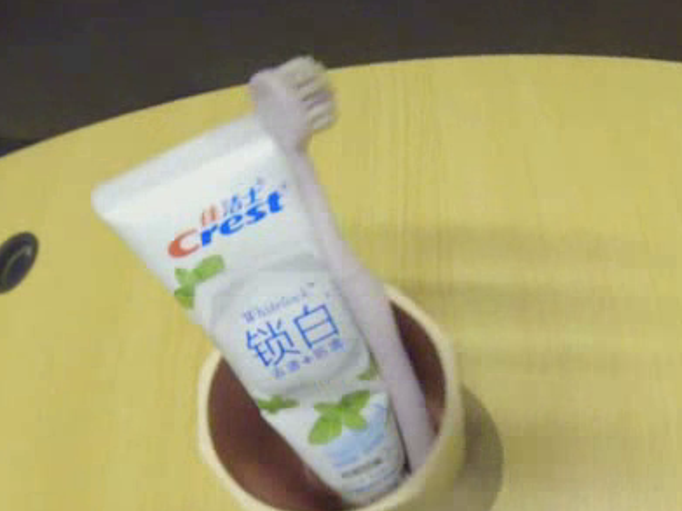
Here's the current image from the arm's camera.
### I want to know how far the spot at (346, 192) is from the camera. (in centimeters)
~35.6 cm

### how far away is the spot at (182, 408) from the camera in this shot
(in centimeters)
~29.5 cm

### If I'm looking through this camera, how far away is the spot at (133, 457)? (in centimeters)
~28.3 cm

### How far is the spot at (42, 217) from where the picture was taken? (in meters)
~0.432 m

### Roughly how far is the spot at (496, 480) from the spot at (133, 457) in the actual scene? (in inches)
~7.9 in

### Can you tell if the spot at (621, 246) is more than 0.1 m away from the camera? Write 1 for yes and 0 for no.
1

